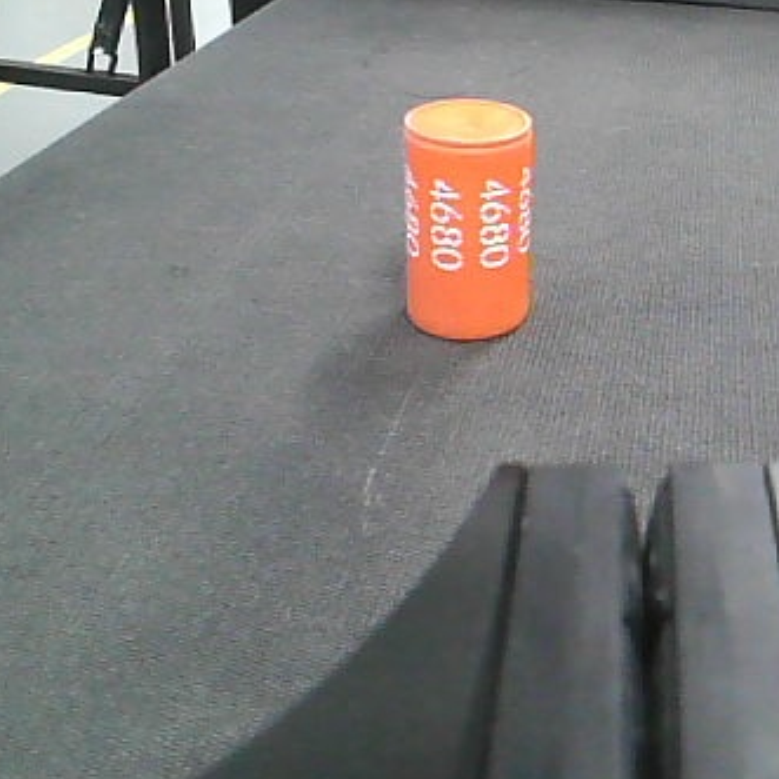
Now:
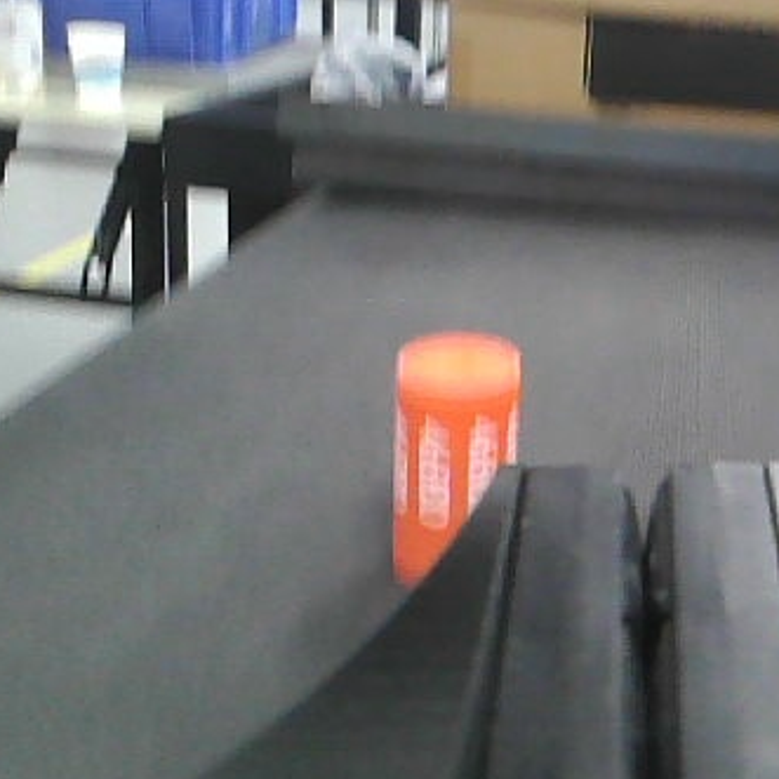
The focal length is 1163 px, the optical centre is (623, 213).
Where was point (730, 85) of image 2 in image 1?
out of view
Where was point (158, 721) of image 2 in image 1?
[176, 452]
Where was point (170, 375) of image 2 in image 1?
[175, 141]
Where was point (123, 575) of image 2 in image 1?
[135, 322]
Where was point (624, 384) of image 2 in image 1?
[638, 157]
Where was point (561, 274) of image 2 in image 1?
[572, 53]
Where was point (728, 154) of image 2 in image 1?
out of view
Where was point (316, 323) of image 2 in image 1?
[322, 96]
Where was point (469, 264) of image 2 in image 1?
[477, 43]
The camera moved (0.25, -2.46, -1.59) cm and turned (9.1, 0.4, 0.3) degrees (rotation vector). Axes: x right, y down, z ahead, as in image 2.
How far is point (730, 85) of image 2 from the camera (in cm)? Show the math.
In image 1: out of view, so can't triangulate
Estimated depth ≈ 93.3 cm
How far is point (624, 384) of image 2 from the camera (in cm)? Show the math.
In image 1: (638, 157)
Lens distortion: small
Without the rotation = (638, 157) rotated by (-9.1, -0.4, -0.3) degrees = (630, 342)
Parallax in y = 342 − 384 = -42 px
Pixels from centre = 342 − 213 = 129 px
Depth = (focal length × move down − pixels from centre × move ahead) ÷ parallax = (1163 × (-2.46) − 129 × (-1.59)) ÷ (-42) = (-2860.98 − (-205.11)) ÷ (-42) = -2655.87 ÷ (-42) = 63.2 cm
